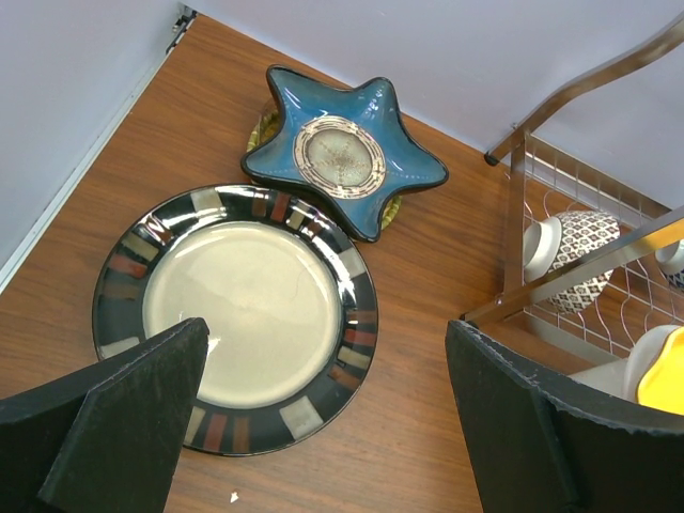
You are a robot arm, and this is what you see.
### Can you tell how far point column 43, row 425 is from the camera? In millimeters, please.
Approx. 67 mm

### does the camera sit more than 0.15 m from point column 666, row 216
Yes

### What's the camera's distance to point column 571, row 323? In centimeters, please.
Approx. 46.6 cm

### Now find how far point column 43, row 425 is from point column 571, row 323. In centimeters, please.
Approx. 50.2 cm

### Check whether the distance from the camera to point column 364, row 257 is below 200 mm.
No

